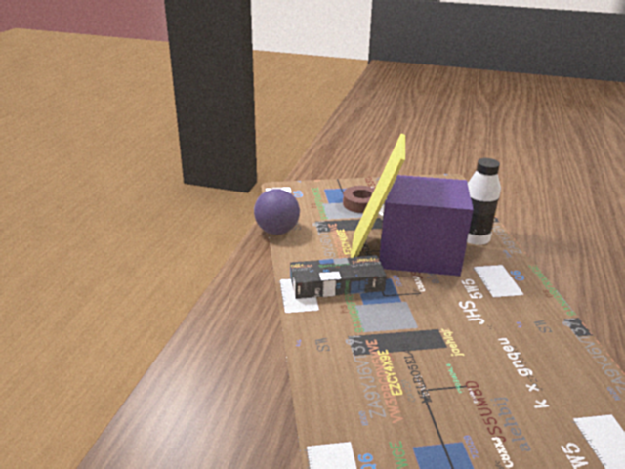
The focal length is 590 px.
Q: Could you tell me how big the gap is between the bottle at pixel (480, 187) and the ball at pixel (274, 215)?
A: 9.2 inches.
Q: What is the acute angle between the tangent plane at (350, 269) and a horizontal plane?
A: 0°.
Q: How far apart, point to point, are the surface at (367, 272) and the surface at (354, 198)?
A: 8.2 inches.
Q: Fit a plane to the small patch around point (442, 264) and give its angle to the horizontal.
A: 90°.
